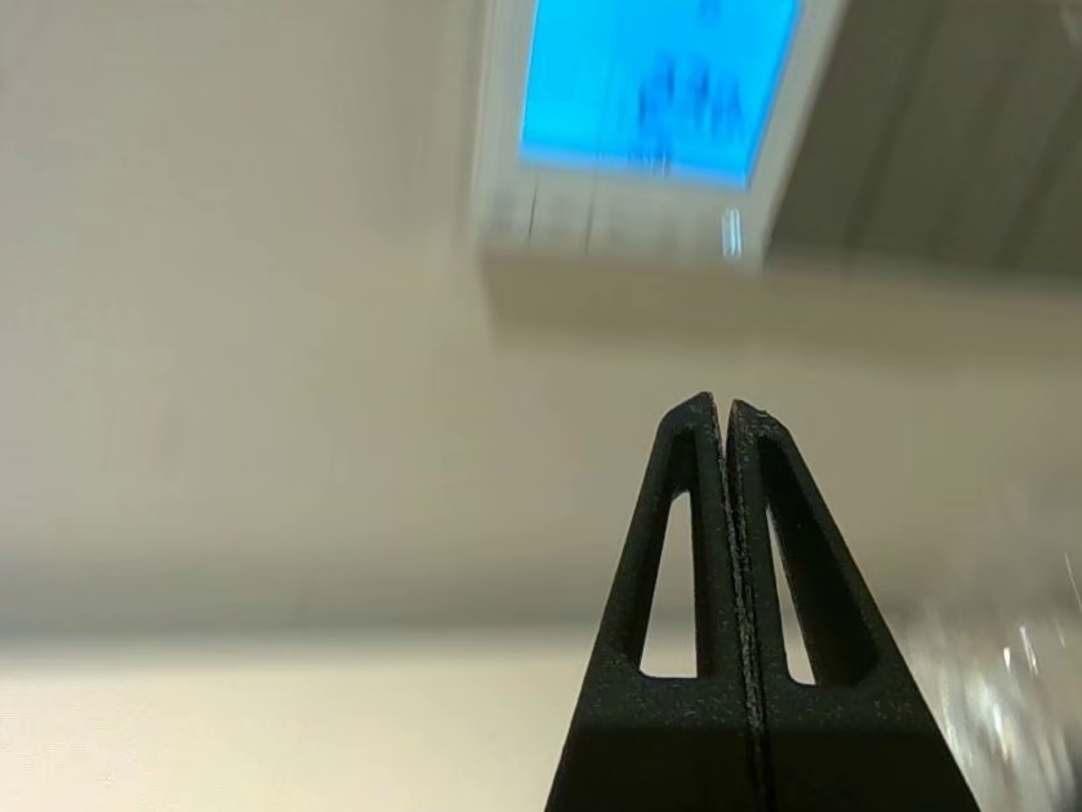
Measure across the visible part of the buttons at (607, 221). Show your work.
Physical span: about 8.2 cm
Edge pixels: (480, 211), (746, 232)
Span in the image = sqrt((746 - 480)^2 + (232 - 211)^2) = 267 px
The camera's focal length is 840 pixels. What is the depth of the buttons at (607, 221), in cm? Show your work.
Depth = focal length * physical span / span in the image = 840 * 8.2 / 267 = 25.8 cm
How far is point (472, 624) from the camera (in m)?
0.389
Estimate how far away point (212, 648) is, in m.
0.319
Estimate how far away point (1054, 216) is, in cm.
28.5
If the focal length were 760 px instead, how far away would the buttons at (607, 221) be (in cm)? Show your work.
Depth = focal length * physical span / span in the image = 760 * 8.2 / 267 = 23.3 cm
